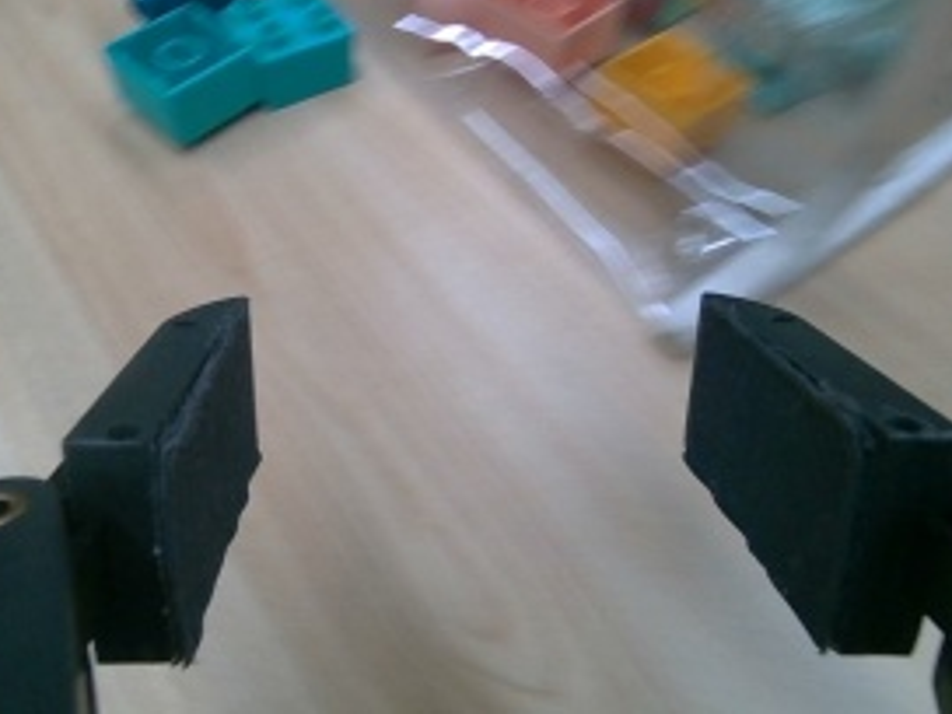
[INFO] gripper opening for the teal brick: 3.7 cm
[INFO] Euclidean distance the bag at pixel (750, 138) to the teal brick at pixel (229, 47): 16.1 cm
[INFO] range to the teal brick: 22.6 cm
